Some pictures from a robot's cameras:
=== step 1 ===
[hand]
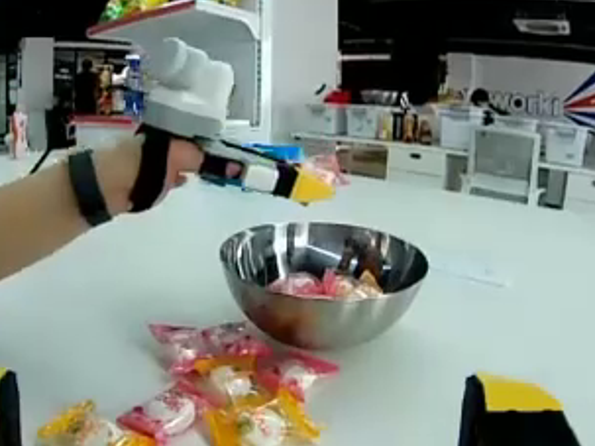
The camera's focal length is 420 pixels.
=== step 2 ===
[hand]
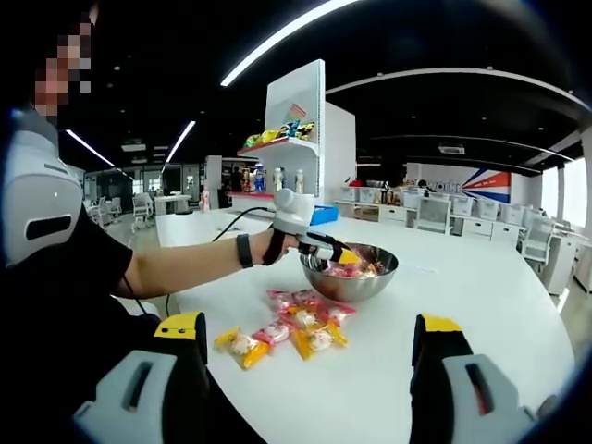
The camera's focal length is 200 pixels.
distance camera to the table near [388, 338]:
10in
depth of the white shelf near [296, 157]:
57in
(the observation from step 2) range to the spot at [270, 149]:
54in
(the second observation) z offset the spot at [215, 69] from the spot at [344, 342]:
70in
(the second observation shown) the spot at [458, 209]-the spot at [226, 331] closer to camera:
the spot at [226, 331]
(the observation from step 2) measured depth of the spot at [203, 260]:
12in
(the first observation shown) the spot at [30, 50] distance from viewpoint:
239in
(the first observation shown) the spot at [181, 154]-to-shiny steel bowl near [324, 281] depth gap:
4in
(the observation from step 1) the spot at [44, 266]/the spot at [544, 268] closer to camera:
the spot at [44, 266]
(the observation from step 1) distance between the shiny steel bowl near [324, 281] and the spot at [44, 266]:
15in
